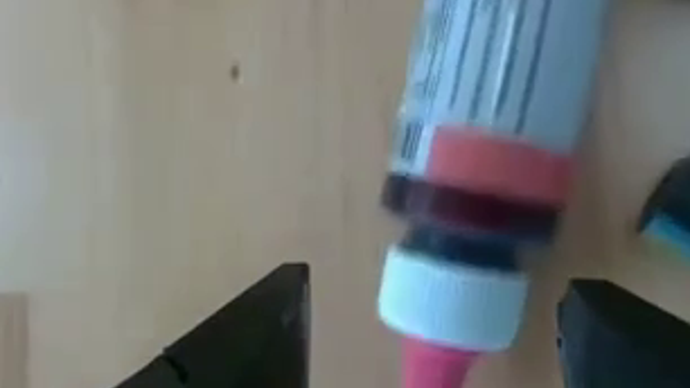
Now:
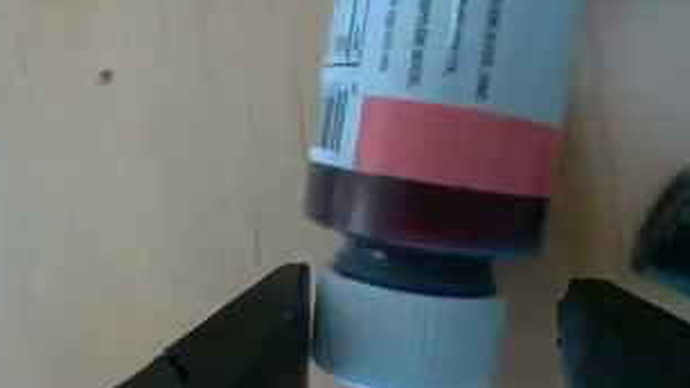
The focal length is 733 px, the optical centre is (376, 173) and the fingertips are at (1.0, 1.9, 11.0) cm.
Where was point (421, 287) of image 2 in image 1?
[465, 261]
